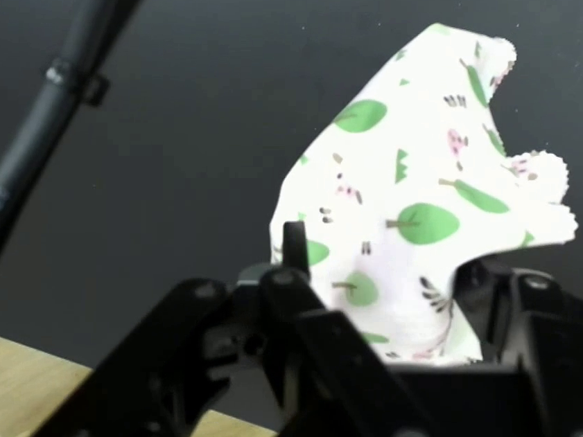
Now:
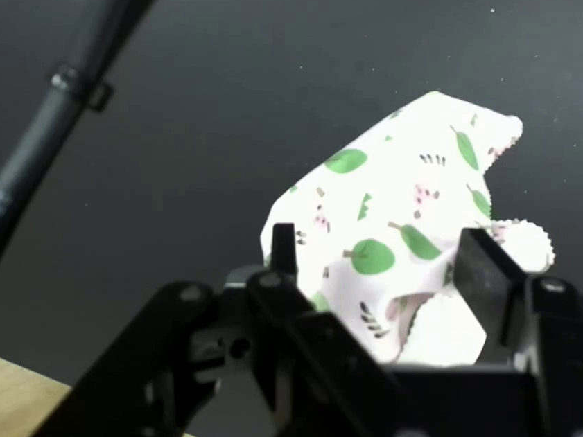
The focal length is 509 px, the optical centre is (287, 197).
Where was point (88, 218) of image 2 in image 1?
[98, 200]
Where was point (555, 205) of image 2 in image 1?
[580, 153]
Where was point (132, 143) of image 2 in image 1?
[136, 121]
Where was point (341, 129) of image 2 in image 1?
[350, 90]
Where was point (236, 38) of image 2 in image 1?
[234, 1]
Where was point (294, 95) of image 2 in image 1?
[298, 58]
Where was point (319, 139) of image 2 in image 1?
[327, 102]
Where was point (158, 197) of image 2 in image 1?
[167, 174]
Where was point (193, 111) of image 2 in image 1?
[195, 83]
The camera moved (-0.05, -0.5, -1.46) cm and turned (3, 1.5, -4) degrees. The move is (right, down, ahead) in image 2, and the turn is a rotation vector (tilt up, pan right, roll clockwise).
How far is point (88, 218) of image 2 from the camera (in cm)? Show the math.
In image 1: (98, 200)
Lens distortion: small
Corrected for the turn = (98, 200) rotated by (-3, -1.5, 4) degrees = (82, 213)
Shift in x = 82 - 88 = -6 px, too small to triangulate
Depth ≈ 51.4 cm
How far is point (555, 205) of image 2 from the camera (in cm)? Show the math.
In image 1: (580, 153)
Lens distortion: small
Corrected for the turn = (580, 153) rotated by (-3, -1.5, 4) degrees = (563, 200)
Shift in x = 563 - 555 = 8 px, too small to triangulate
Depth ≈ 46.4 cm
